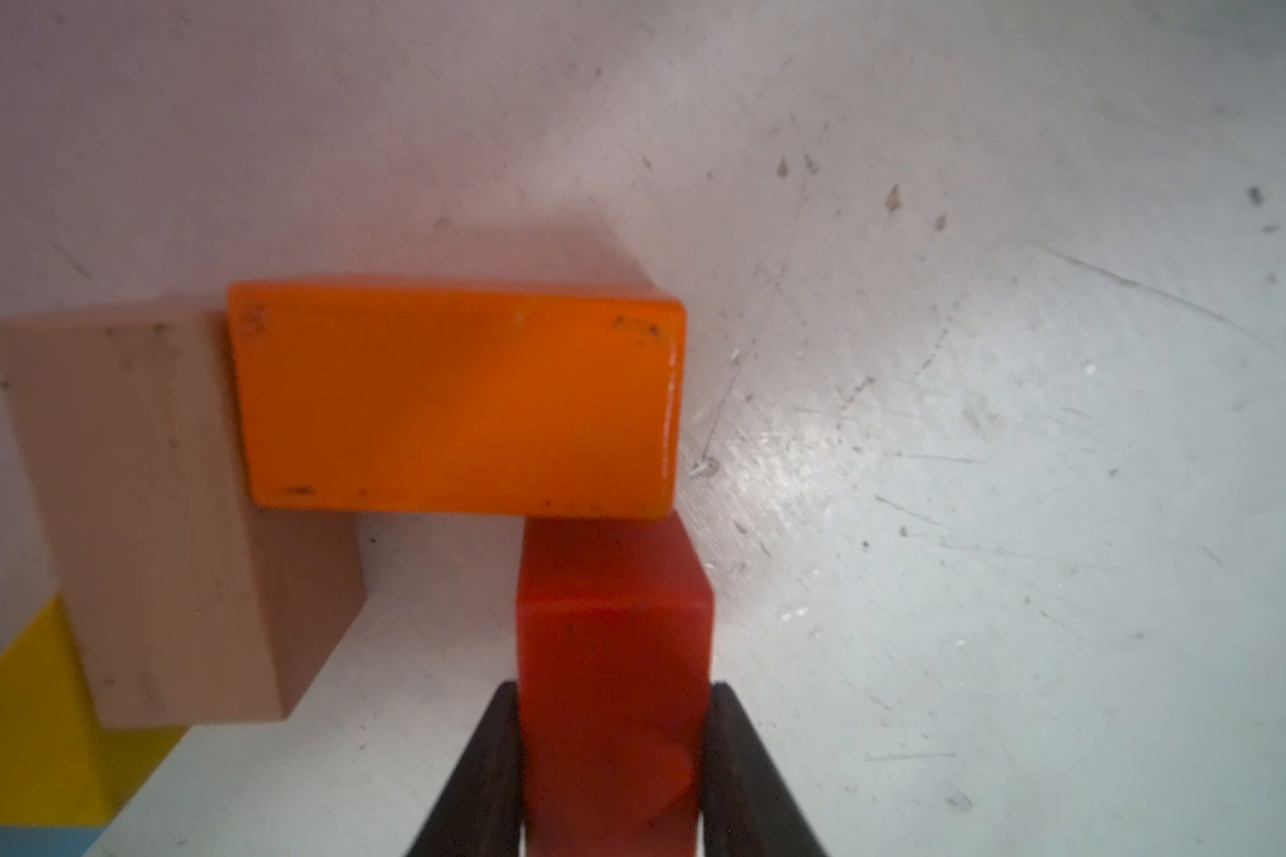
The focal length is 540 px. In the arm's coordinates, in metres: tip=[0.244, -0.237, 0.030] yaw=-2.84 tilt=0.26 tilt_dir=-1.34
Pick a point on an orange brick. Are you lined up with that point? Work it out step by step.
Orange brick: at (457, 400)
Where the gripper would land: (606, 713)
Offset right in the picture ≈ -0.020 m
Offset up in the picture ≈ 0.054 m
Picture right, in the arm's axes = (cos(yaw), sin(yaw)) = (cos(-2.84), sin(-2.84)) = (-0.955, -0.297)
Picture up, in the arm's axes = (-sin(yaw), cos(yaw)) = (0.297, -0.955)
Move = offset right · picture right + offset up · picture up = -0.020 · (-0.955, -0.297) + 0.054 · (0.297, -0.955) = (0.035, -0.046) m
Target = tip + move = (0.244, -0.237) + (0.035, -0.046) = (0.279, -0.283) m
Distance to move = √(0.035² + (-0.046)²) = 0.058 m
Lined up (within 0.02 m)? 0.058 ≥ 0.02, so no
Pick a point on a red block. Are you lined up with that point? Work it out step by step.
Red block: at (611, 602)
Where the gripper would land: (606, 713)
Offset right in the picture ≈ 0.000 m
Offset up in the picture ≈ 0.028 m
Picture right, in the arm's axes = (cos(yaw), sin(yaw)) = (cos(-2.84), sin(-2.84)) = (-0.955, -0.297)
Picture up, in the arm's axes = (-sin(yaw), cos(yaw)) = (0.297, -0.955)
Move = offset right · picture right + offset up · picture up = 0.000 · (-0.955, -0.297) + 0.028 · (0.297, -0.955) = (0.008, -0.027) m
Target = tip + move = (0.244, -0.237) + (0.008, -0.027) = (0.252, -0.264) m
Distance to move = √(0.008² + (-0.027)²) = 0.028 m
Lined up (within 0.02 m)? 0.028 ≥ 0.02, so no
